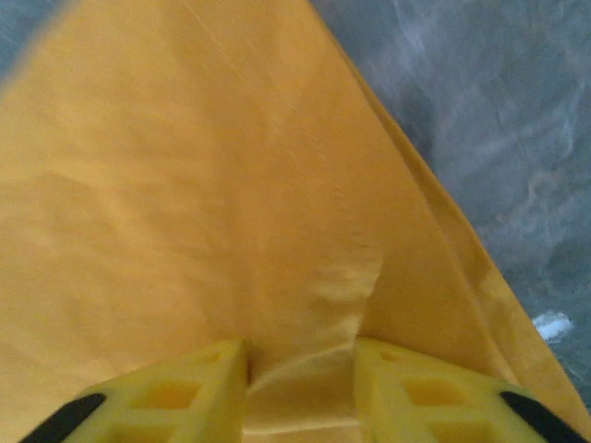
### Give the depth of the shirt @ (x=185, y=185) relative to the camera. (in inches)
In camera coordinates, the shirt @ (x=185, y=185) has a depth of 4.0 in.

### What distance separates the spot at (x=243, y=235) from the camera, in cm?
The range from the camera to the spot at (x=243, y=235) is 9.8 cm.

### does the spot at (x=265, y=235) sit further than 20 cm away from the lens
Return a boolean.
false

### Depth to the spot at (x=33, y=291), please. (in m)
Looking through the camera, the spot at (x=33, y=291) is about 0.117 m away.

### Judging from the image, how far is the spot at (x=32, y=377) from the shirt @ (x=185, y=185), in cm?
The spot at (x=32, y=377) and the shirt @ (x=185, y=185) sit about 8.8 cm from each other.

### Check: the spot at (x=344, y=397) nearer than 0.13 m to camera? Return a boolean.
true

